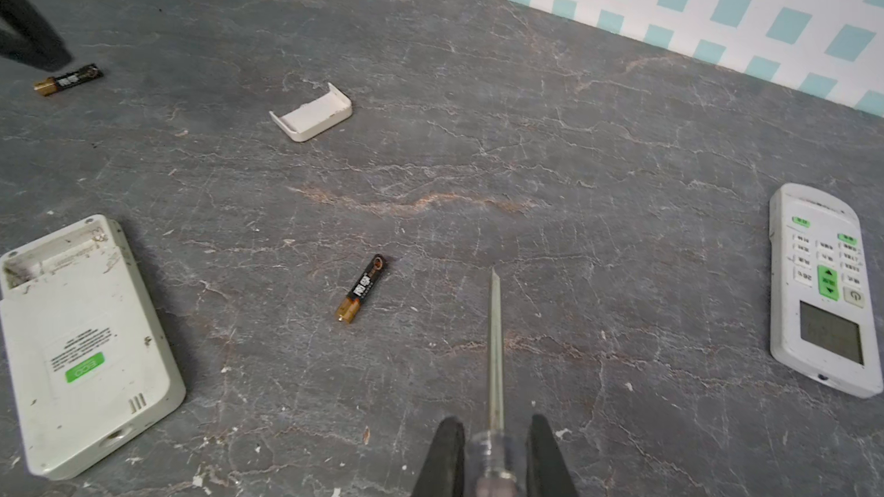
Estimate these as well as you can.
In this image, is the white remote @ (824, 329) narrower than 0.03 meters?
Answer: No.
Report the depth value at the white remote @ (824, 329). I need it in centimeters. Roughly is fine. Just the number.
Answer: 24
